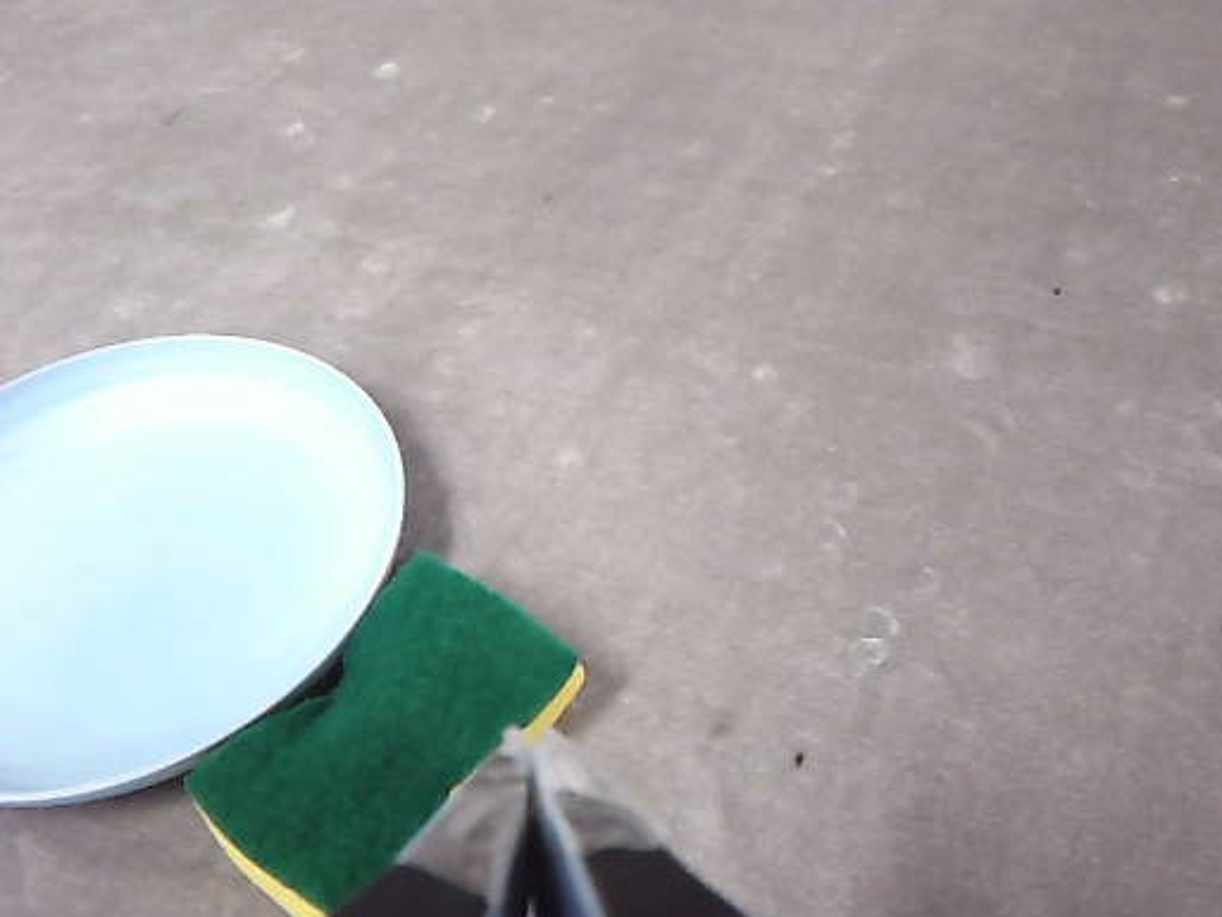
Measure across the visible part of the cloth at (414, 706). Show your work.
True span ≈ 10.2 cm
Endpoints: (244, 872), (517, 606)
Span in pixels = √((517 − 244)² + (872 − 606)²) = 381 px
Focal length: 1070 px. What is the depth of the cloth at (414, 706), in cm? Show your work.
Depth = focal length × true span ÷ span in pixels = 1070 × 10.2 ÷ 381 = 28.6 cm
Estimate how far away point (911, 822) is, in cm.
29.5
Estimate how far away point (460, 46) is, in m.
0.607
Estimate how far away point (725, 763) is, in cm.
31.3
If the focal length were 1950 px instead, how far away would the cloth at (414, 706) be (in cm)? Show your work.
Depth = focal length × true span ÷ span in pixels = 1950 × 10.2 ÷ 381 = 52.2 cm
